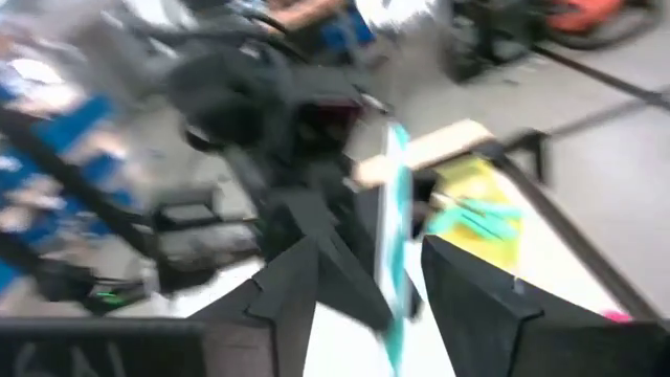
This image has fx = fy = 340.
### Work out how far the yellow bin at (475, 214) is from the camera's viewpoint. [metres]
0.52

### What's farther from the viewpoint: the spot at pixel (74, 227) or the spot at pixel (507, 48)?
spot at pixel (74, 227)

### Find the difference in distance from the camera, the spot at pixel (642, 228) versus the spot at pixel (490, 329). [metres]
1.22

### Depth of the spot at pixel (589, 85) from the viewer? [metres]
2.06

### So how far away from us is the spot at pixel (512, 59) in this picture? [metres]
2.70

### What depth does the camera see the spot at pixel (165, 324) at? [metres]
0.03

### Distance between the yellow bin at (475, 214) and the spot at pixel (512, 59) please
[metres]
2.72

